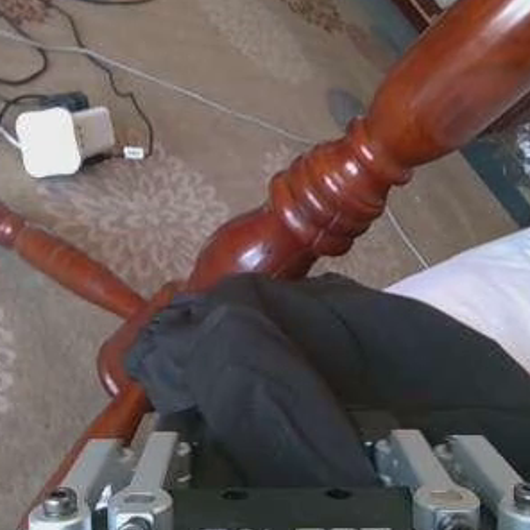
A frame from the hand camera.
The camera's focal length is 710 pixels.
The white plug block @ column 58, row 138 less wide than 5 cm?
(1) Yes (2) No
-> 2
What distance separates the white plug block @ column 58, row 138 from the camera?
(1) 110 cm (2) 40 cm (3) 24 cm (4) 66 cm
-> 1
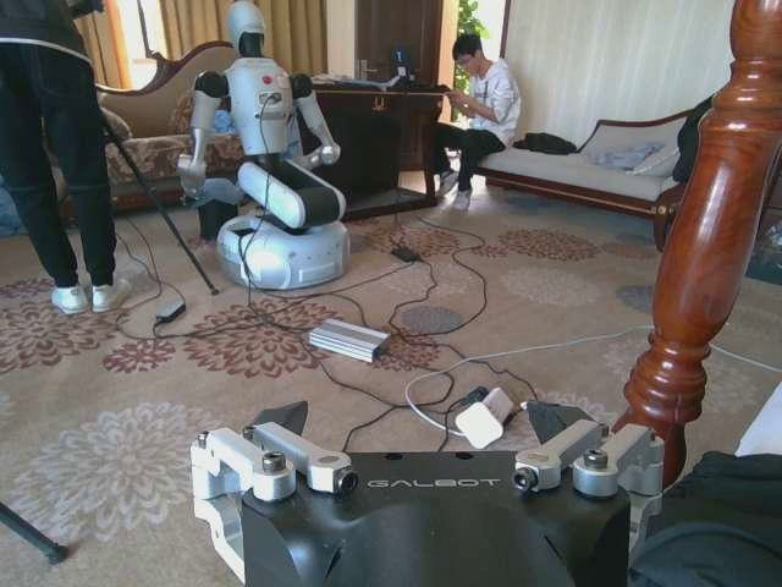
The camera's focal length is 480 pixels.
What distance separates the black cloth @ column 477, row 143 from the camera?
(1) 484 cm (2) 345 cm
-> 2
